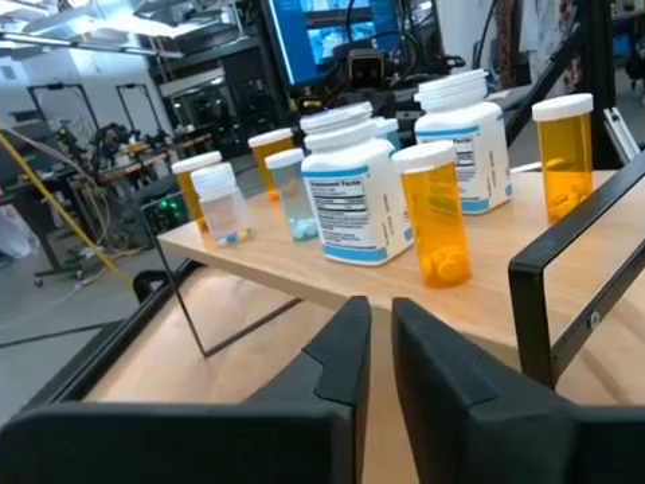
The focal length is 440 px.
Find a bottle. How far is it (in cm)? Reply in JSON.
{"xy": [462, 120], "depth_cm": 25.7}
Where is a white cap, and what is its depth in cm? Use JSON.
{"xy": [573, 105], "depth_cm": 20.6}
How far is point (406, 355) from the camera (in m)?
0.088
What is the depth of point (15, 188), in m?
4.212
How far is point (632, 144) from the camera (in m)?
0.644
